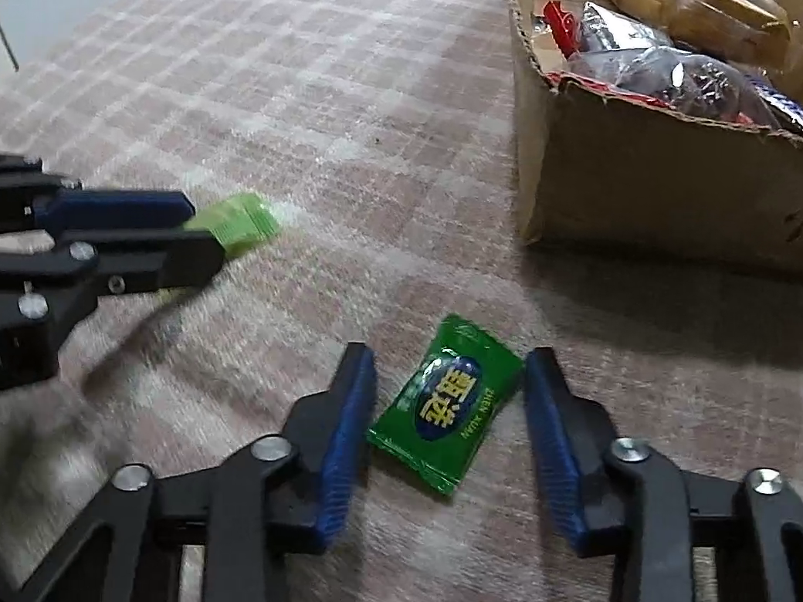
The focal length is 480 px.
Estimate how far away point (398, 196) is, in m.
0.16
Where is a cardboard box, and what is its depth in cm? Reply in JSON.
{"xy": [710, 191], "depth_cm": 10.7}
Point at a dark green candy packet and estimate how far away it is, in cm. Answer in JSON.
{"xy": [445, 408], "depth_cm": 10.8}
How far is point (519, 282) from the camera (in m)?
0.14
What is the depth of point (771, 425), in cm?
10.6
